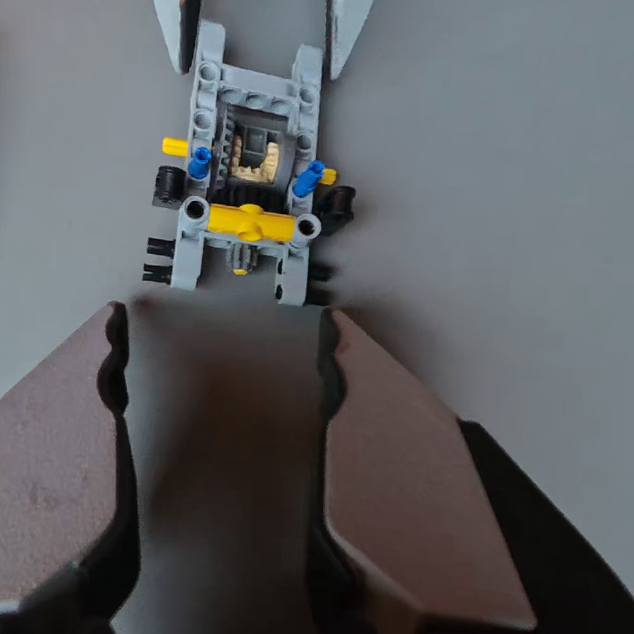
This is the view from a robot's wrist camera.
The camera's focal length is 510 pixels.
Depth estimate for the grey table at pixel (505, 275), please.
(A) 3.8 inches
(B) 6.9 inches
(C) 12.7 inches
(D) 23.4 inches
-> B
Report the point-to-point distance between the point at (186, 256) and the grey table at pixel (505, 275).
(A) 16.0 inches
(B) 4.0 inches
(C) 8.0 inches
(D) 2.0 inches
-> B
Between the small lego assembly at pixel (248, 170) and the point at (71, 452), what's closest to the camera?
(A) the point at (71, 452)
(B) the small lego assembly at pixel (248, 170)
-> A
